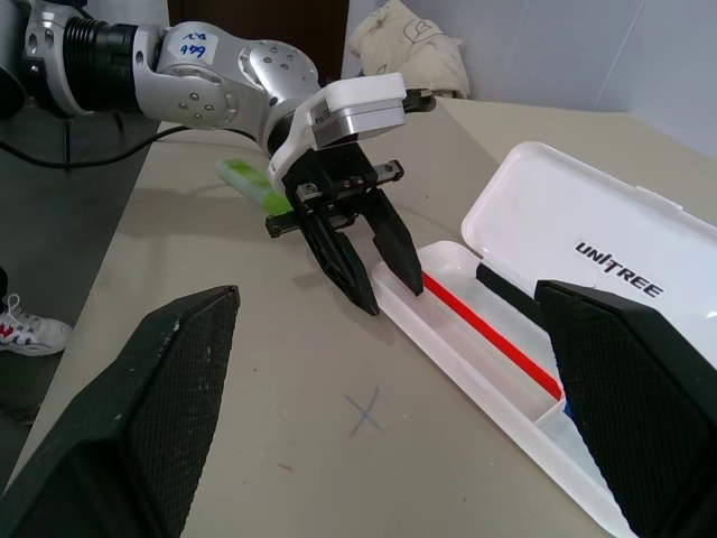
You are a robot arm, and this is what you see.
What distance separates the surface at (636, 307) from the camera?
A. 8 cm
B. 15 cm
C. 29 cm
=> A.
What's the as-the-crow-flies distance from the surface at (551, 173) to the surface at (473, 231)?
A. 12 cm
B. 7 cm
=> B.
Next, the distance between the surface at (164, 499) and the surface at (636, 307).
A. 62 cm
B. 32 cm
C. 8 cm
D. 16 cm
=> C.
